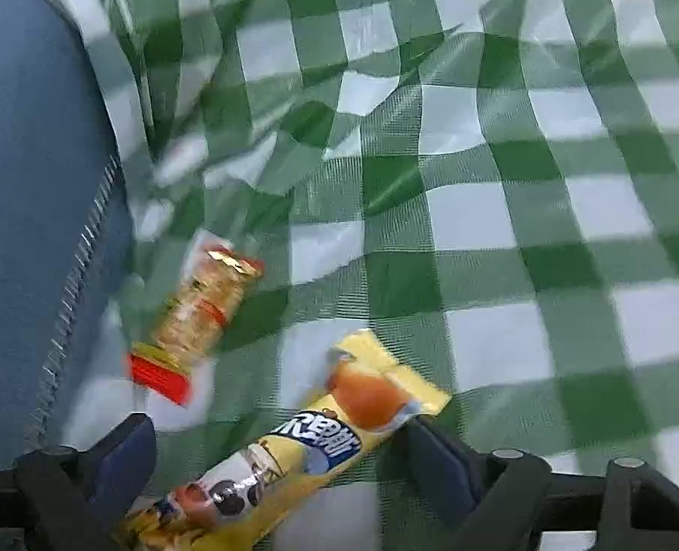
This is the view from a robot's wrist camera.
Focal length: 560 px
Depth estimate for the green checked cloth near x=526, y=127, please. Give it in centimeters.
About 24.6 cm.
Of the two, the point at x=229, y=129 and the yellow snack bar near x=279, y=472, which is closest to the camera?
The yellow snack bar near x=279, y=472.
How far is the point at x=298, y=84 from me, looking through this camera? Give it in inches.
About 12.0 in.
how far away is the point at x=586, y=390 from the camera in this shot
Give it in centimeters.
About 16.5 cm.
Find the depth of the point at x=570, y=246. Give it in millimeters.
About 205 mm.
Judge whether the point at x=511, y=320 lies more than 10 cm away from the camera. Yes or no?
Yes.
